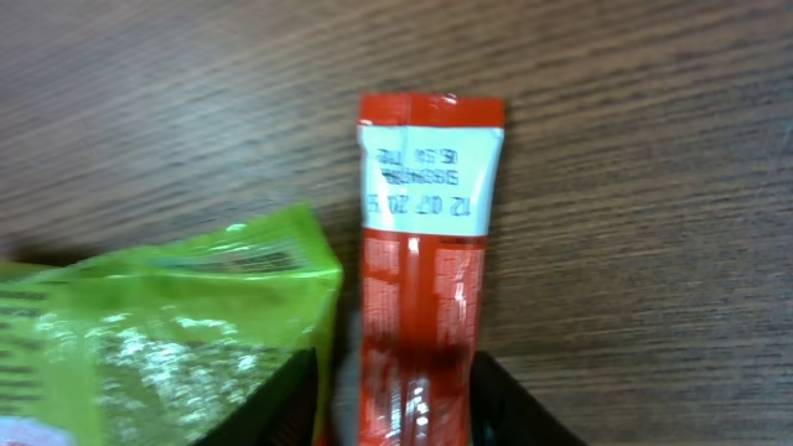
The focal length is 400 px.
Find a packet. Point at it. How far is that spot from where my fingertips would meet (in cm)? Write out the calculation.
Where the fingertips would meet: pixel (391, 369), depth ≈ 9.5 cm
Packet: pixel (430, 135), depth ≈ 9.2 cm
Ahead = object depth − fingertip depth = 9.2 − 9.5 = -0.3 cm
Right of the fingertips ≈ 0.9 cm
Down from the fingertips ≈ -5.5 cm
Straight-line distance = √(ahead² + right² + down²) = √((-0.3)² + 0.9² + (-5.5)²) = 5.6 cm
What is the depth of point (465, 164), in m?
0.091
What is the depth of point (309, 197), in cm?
11.2
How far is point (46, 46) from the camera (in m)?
0.127
